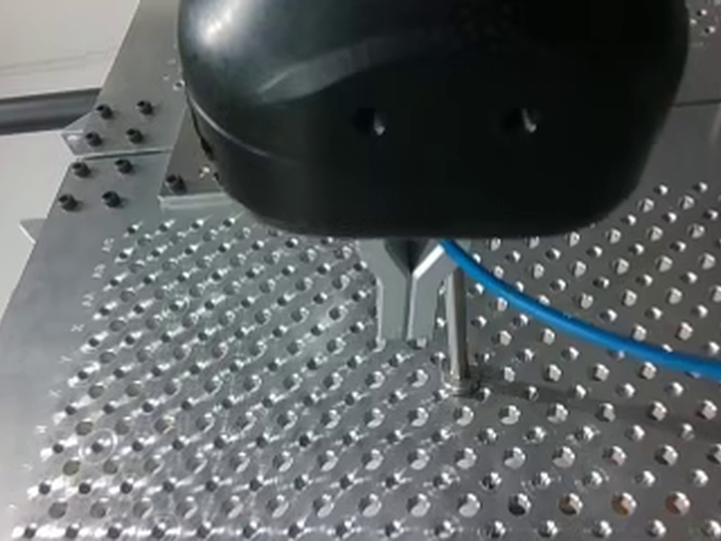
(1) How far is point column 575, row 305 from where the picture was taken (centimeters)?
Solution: 33.4 cm
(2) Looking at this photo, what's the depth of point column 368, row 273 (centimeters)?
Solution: 36.5 cm
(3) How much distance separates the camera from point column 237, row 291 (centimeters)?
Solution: 37.1 cm
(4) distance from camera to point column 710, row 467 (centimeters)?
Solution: 27.4 cm
